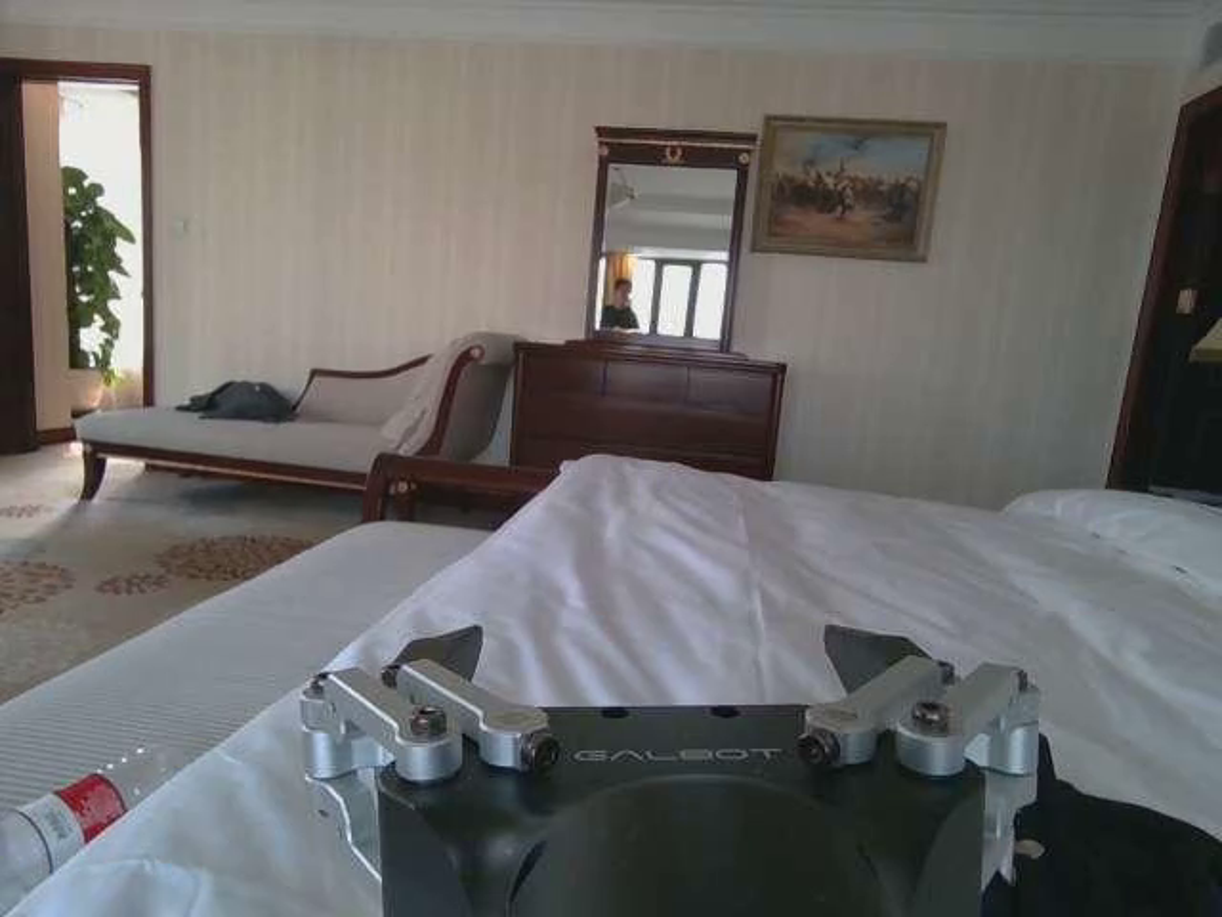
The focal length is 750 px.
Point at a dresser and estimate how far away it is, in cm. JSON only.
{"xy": [701, 409], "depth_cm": 321.6}
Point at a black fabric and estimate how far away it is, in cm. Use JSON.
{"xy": [235, 400], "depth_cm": 363.3}
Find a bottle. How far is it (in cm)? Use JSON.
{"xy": [52, 826], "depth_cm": 57.2}
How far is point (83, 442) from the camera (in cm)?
337.1
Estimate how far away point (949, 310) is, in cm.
348.3
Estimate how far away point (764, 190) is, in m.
3.504
